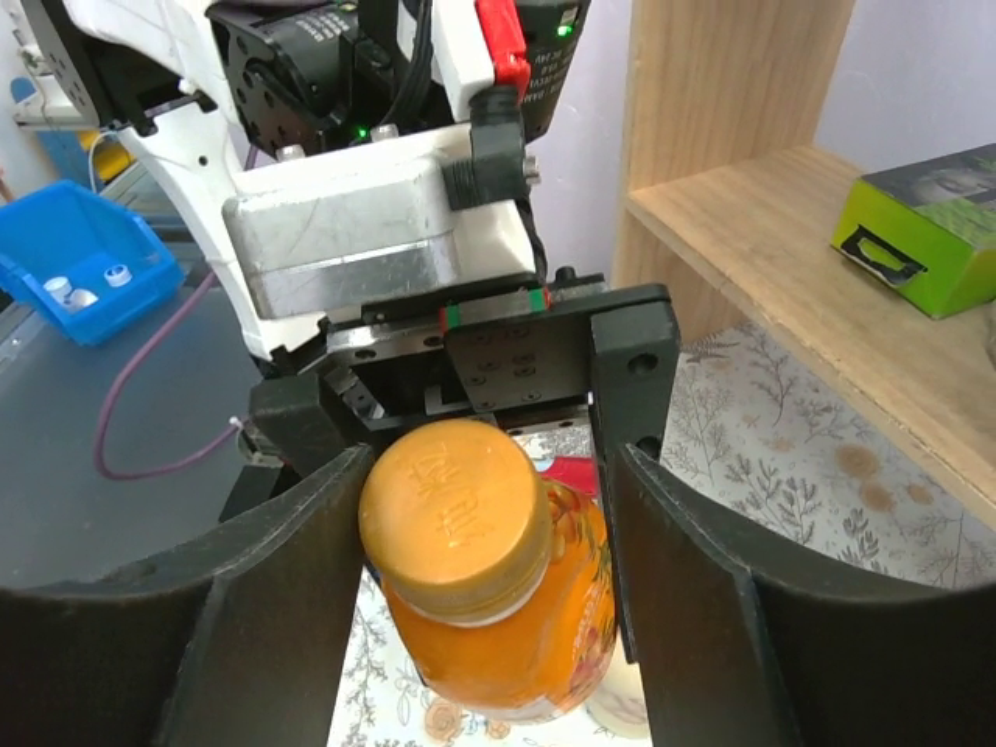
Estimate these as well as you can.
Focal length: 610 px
Give the vector from the gripper fingertips to the orange bottle in millimeters, in the camera frame with x right, y down, z forward. -> [0, 14, -32]
